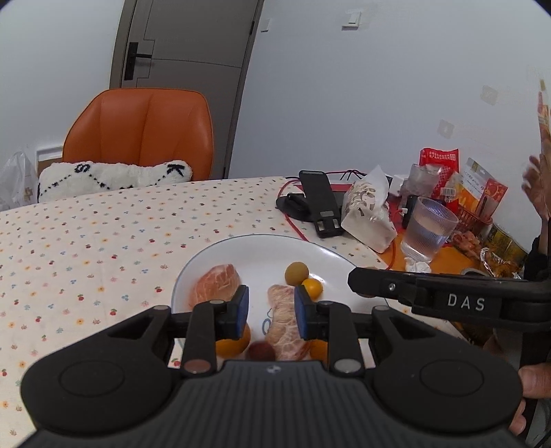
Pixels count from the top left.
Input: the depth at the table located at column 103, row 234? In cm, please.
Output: 28.9
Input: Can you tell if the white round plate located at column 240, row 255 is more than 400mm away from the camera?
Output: No
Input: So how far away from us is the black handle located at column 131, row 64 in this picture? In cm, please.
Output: 108.0
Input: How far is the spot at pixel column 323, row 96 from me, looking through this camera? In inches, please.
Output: 41.0
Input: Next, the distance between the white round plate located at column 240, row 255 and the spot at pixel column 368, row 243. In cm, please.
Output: 22.5
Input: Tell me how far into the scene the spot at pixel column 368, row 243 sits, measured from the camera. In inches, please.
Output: 15.6
